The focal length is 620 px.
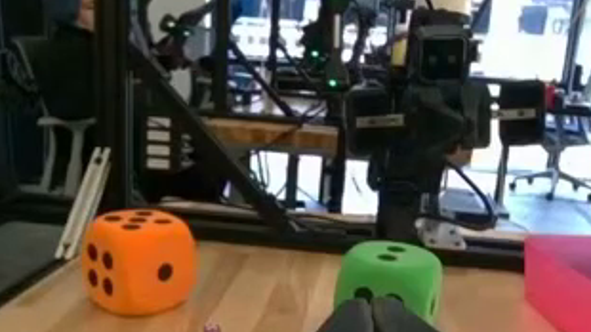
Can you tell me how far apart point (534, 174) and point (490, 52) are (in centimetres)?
101.5

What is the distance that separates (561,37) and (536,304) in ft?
15.067

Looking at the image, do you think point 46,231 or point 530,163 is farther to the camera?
point 530,163

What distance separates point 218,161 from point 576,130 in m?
4.593

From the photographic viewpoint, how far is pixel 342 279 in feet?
1.726

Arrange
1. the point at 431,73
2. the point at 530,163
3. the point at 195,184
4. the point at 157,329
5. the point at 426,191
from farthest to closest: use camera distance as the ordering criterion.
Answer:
1. the point at 530,163
2. the point at 195,184
3. the point at 426,191
4. the point at 431,73
5. the point at 157,329

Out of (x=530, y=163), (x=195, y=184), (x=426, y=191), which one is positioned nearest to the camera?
(x=426, y=191)

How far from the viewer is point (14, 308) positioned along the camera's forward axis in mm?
564

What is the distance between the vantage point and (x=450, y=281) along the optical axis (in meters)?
0.702

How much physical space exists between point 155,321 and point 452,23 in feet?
1.324

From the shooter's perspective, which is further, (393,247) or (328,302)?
(328,302)

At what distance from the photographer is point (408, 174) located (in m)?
0.723

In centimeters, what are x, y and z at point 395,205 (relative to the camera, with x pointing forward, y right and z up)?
(73.7, 12.0, -4.7)

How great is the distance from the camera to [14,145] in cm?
359.4

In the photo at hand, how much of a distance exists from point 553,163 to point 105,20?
464.4 cm

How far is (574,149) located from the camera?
15.746 ft

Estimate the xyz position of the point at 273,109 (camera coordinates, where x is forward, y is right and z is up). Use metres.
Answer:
(2.072, -0.069, 0.180)

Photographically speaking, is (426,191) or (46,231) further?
(46,231)

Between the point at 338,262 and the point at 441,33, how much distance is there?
0.293 meters

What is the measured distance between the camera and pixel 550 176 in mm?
4843

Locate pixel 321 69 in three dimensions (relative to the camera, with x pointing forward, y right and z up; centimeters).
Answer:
(196.6, 8.3, 29.4)

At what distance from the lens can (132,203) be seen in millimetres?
805

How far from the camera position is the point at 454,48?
596 millimetres
